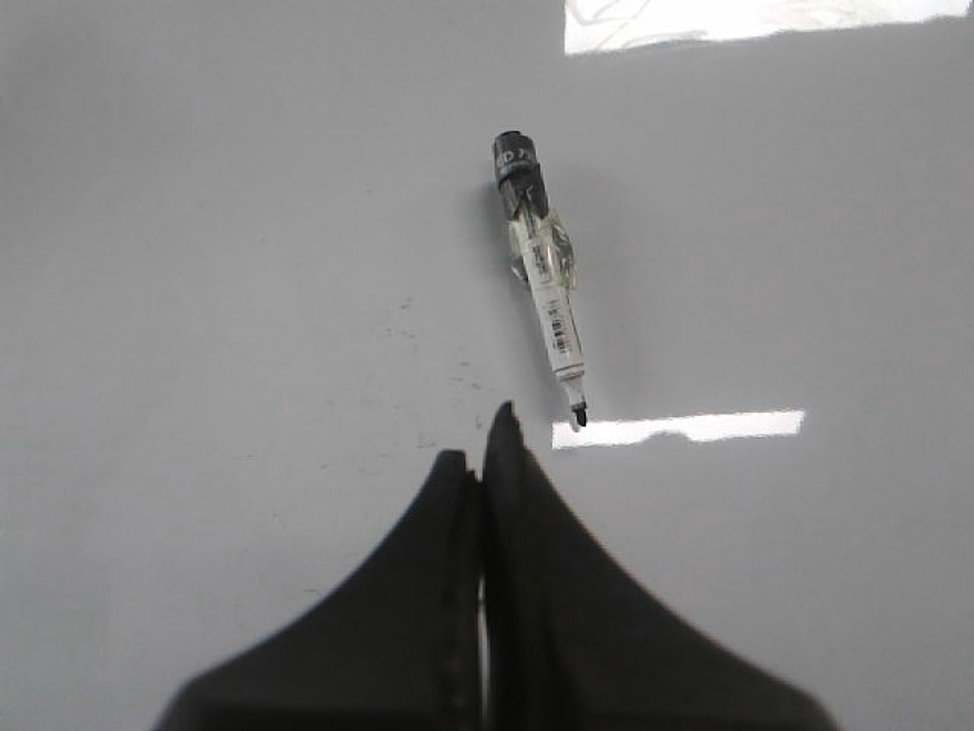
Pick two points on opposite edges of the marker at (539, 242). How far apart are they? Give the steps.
Real span: about 12.2 cm
Edges: (519, 132), (572, 412)
Apparent span = sqrt((572 - 519)^2 + (412 - 132)^2) = 285 px
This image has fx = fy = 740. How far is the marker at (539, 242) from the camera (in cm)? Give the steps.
Distance = focal length * real span / apparent span = 740 * 12.2 / 285 = 31.7 cm
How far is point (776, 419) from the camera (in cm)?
33.8
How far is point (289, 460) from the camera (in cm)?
33.9
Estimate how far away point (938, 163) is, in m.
0.360
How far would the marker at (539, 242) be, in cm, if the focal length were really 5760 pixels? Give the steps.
Distance = focal length * real span / apparent span = 5760 * 12.2 / 285 = 246.6 cm
